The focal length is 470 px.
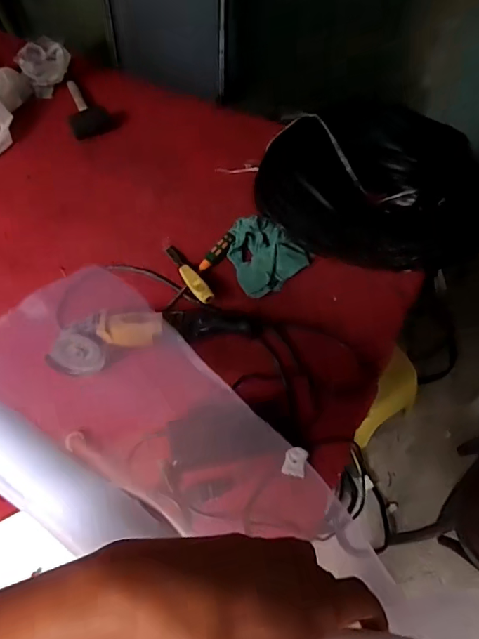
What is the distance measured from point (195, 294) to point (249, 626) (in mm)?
685

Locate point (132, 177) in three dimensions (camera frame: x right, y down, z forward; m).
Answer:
(-0.256, -0.339, 1.111)

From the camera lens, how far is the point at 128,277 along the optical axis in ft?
3.081

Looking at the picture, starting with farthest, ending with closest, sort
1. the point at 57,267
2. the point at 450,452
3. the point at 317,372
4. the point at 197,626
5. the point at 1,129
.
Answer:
the point at 450,452 → the point at 1,129 → the point at 57,267 → the point at 317,372 → the point at 197,626

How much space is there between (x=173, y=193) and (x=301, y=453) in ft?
2.148

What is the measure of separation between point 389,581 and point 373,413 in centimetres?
48.4

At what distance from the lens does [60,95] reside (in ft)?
4.212

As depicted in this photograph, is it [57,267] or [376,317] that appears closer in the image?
[376,317]

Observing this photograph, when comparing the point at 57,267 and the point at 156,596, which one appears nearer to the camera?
the point at 156,596

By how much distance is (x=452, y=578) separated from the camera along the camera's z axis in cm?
130.8

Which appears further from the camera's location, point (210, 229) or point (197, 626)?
point (210, 229)

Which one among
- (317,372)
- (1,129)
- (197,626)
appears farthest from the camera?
(1,129)

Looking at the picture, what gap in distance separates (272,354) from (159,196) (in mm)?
477

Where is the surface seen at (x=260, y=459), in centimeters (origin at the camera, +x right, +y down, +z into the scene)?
(3.3, 22.5, 74.6)

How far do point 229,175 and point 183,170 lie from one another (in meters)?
0.115

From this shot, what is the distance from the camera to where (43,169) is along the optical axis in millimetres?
1146

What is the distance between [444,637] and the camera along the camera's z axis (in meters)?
1.283

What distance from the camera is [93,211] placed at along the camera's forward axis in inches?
41.62

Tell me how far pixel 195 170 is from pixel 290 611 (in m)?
1.010

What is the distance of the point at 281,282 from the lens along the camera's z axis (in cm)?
93.0

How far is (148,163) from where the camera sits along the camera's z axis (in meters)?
1.136

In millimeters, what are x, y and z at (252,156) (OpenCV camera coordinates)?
(33, -411, 1171)

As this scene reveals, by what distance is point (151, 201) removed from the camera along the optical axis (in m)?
1.063
